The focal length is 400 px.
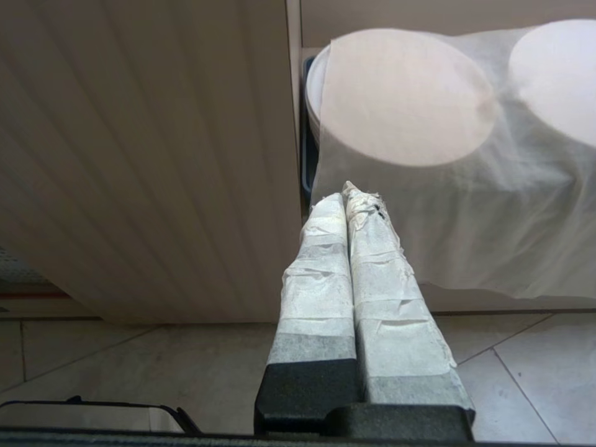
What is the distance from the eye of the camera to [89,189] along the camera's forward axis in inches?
16.50

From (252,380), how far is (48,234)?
0.458 meters

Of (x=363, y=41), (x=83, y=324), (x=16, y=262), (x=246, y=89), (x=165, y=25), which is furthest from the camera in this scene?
(x=83, y=324)

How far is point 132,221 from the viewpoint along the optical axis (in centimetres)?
47.3

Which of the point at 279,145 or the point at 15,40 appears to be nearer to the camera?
the point at 15,40

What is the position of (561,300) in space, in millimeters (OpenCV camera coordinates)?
(504, 148, 723)

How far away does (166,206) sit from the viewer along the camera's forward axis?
44.6 centimetres

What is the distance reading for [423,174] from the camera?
432mm

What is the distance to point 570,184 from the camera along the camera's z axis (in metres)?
0.447

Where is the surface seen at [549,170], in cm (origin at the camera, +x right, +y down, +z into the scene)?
(29.6, -6.2, 44.7)

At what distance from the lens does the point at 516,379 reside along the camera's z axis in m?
0.739

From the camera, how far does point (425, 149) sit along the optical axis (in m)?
0.440

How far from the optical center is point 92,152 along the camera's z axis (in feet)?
1.211

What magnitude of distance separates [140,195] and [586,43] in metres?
0.616

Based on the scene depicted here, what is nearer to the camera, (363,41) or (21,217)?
(21,217)

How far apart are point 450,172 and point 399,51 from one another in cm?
20.4

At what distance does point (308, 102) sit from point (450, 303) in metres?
0.479

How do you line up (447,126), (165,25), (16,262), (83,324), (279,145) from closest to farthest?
(165,25) < (279,145) < (447,126) < (16,262) < (83,324)

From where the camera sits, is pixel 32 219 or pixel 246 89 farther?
pixel 32 219

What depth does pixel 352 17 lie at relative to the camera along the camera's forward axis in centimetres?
60.2

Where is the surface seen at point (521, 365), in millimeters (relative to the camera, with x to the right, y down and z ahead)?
(445, 283, 753)

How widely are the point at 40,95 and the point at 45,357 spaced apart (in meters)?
0.698

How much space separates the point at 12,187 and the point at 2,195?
0.084 ft
